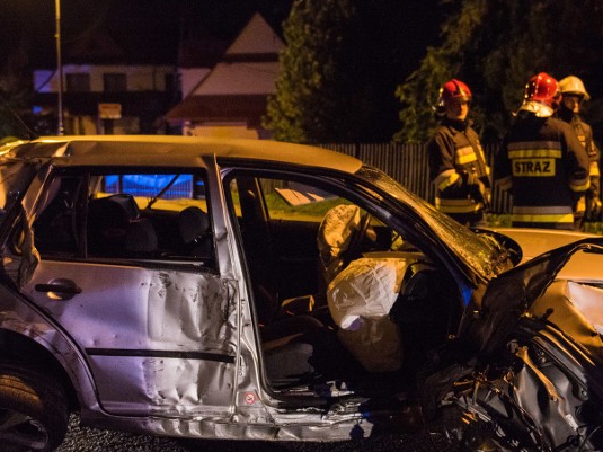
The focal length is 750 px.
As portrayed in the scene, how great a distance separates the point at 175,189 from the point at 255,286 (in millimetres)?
12579

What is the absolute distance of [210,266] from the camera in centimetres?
335

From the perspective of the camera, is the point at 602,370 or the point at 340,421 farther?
the point at 340,421

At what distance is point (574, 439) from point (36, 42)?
175 feet

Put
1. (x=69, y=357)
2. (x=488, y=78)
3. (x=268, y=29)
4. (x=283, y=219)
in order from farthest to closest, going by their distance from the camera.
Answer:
1. (x=268, y=29)
2. (x=488, y=78)
3. (x=283, y=219)
4. (x=69, y=357)

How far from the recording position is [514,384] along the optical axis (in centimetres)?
282

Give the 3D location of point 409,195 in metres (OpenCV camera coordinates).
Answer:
(0.55, -0.15, 3.84)

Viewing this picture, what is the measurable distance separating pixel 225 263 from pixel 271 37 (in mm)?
32563

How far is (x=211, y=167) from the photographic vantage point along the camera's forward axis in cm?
347

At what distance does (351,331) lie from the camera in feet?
12.0

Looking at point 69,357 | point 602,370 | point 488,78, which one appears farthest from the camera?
point 488,78

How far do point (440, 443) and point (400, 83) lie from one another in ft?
59.5

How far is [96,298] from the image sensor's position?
3309mm

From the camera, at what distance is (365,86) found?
19914mm

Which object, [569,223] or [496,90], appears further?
[496,90]

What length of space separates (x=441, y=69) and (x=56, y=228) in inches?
505

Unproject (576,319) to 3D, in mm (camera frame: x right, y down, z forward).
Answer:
(1115, 380, 3025)

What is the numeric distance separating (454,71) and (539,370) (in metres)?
13.0

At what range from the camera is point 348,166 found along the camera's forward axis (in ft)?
12.1

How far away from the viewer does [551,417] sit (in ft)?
9.27

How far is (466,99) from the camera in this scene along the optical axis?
20.1ft

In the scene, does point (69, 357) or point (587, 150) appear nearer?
point (69, 357)

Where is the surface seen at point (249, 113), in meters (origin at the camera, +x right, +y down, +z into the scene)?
(-2.26, -4.90, 32.71)
